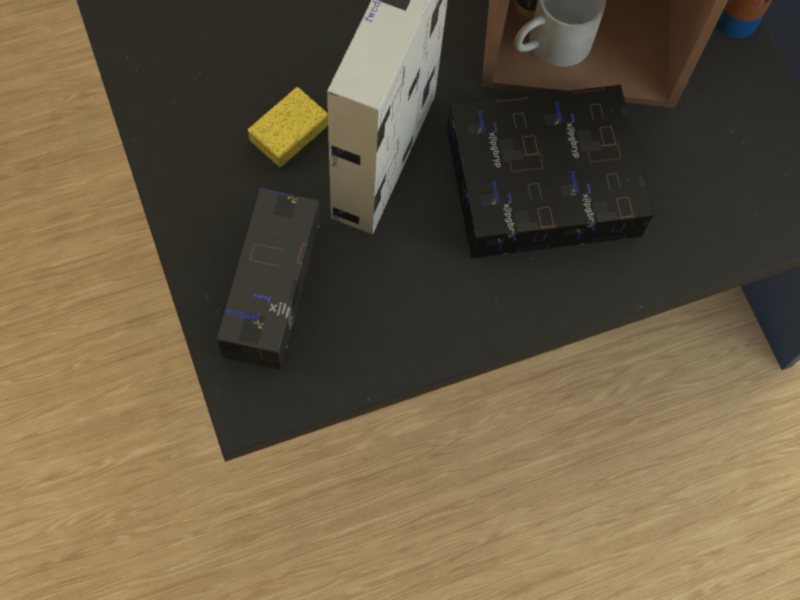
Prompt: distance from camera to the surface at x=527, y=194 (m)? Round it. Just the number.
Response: 1.5

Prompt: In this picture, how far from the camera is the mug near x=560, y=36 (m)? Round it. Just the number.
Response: 1.5

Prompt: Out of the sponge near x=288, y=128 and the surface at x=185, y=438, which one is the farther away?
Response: surface at x=185, y=438

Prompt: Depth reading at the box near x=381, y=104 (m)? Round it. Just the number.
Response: 1.2

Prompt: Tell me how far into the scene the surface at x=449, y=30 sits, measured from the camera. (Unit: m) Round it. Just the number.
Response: 1.6

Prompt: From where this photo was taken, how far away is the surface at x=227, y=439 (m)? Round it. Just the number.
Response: 1.4

